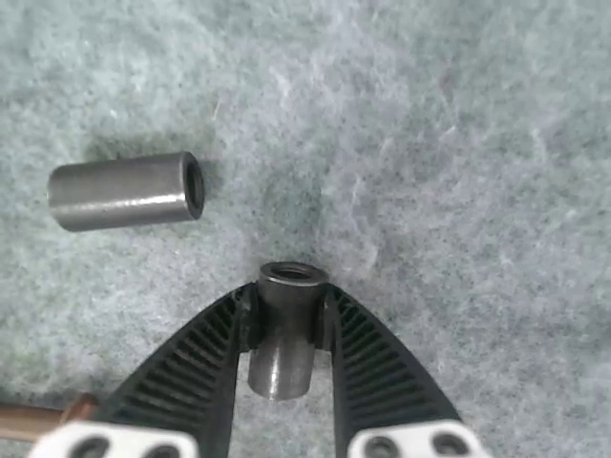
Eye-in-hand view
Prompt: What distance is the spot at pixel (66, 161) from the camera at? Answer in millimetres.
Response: 118 millimetres

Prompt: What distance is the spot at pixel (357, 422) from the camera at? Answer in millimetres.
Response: 79 millimetres

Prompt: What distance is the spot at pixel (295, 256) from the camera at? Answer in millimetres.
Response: 123 millimetres

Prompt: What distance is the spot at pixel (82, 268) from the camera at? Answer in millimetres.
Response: 125 millimetres

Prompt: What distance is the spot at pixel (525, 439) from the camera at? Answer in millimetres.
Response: 135 millimetres

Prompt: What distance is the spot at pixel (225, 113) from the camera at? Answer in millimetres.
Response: 114 millimetres

